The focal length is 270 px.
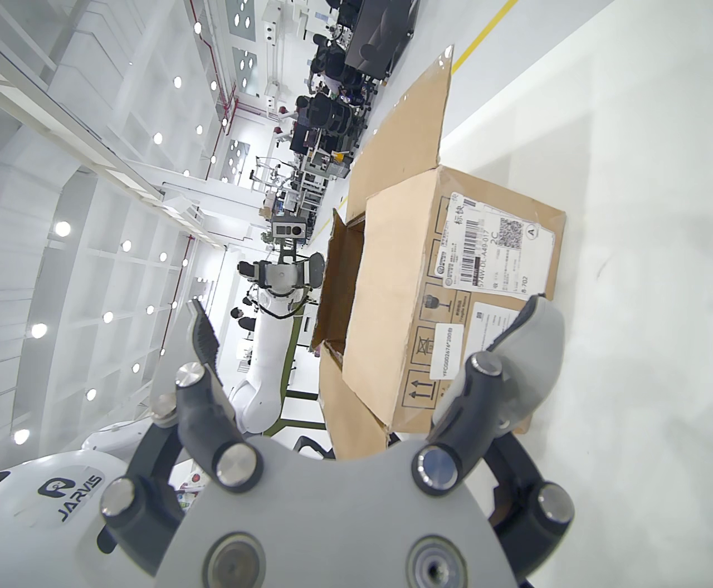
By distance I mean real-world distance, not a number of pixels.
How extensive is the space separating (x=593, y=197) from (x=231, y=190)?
6101 mm

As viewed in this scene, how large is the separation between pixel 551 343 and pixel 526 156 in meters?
0.353

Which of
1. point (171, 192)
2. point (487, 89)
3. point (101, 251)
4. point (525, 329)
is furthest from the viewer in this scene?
point (171, 192)

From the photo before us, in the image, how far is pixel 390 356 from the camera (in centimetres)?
24.0

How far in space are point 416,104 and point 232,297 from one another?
716.4cm

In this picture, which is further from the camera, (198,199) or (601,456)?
(198,199)

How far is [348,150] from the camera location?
436.6cm

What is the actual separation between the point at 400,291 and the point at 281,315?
14.89 inches

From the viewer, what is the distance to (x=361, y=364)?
0.949 ft

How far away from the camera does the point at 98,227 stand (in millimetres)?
4281

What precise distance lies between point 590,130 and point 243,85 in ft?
26.722

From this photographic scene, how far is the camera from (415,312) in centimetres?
22.2

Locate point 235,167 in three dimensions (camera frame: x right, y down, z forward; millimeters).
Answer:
(-2767, -2763, 6539)

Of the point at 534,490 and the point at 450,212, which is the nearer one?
the point at 534,490

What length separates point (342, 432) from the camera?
12.93 inches

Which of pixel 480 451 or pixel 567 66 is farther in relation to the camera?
pixel 567 66

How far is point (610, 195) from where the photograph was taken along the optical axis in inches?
8.75

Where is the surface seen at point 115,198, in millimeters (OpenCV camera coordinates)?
(-4084, -1413, 4518)

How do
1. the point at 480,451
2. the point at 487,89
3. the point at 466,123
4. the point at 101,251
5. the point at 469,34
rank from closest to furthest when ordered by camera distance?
1. the point at 480,451
2. the point at 466,123
3. the point at 487,89
4. the point at 469,34
5. the point at 101,251

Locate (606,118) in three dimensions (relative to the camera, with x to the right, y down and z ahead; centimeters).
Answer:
(25.5, -15.6, 23.3)

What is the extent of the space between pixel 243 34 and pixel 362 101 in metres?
3.963

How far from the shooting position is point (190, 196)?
17.484 feet

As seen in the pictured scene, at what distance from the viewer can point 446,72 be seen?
233mm
